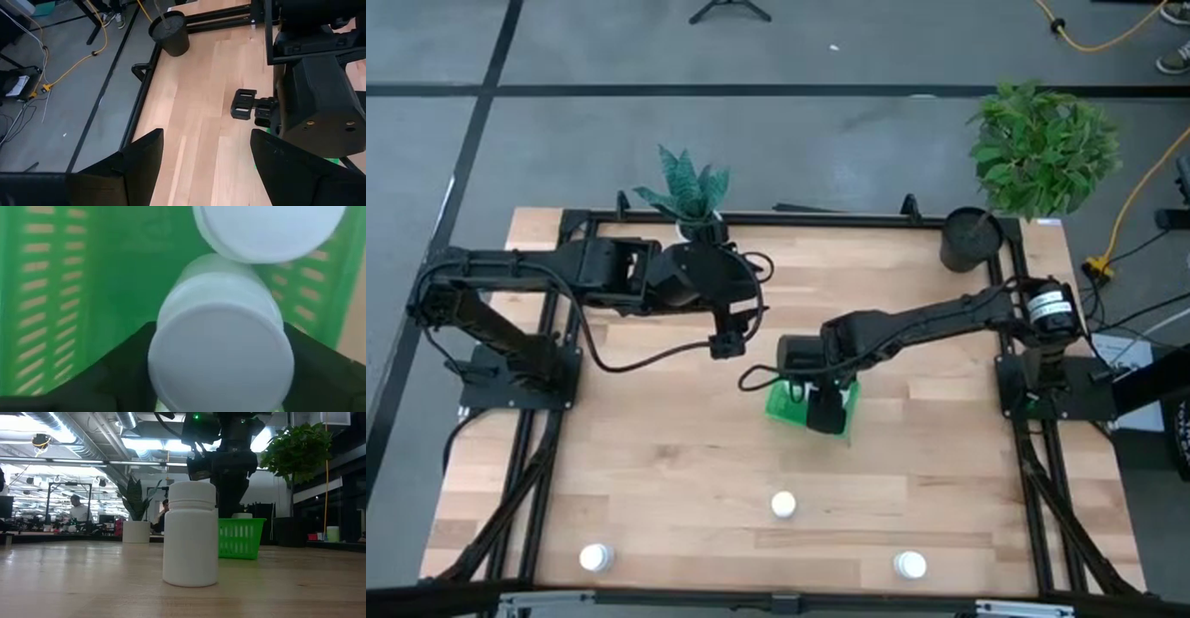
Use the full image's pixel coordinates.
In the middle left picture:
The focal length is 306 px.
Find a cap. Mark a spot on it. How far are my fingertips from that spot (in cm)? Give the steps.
Where the fingertips would meet: pixel (210, 345), depth ~ 10.9 cm
Cap: pixel (162, 378), depth ~ 7.8 cm
Ahead = object depth - fingertip depth = 7.8 - 10.9 = -3.1 cm
Right of the fingertips ~ -1.5 cm
Down from the fingertips ~ 0.3 cm
Straight-line distance = sqrt(ahead**2 + right**2 + down**2) = sqrt((-3.1)**2 + (-1.5)**2 + 0.3**2) = 3.5 cm
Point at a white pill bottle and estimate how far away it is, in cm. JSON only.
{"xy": [220, 355], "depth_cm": 7.6}
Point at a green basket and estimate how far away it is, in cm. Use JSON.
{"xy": [50, 265], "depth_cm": 12.1}
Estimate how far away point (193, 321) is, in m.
0.075
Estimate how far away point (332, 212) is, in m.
0.078
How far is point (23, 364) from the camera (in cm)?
11.4
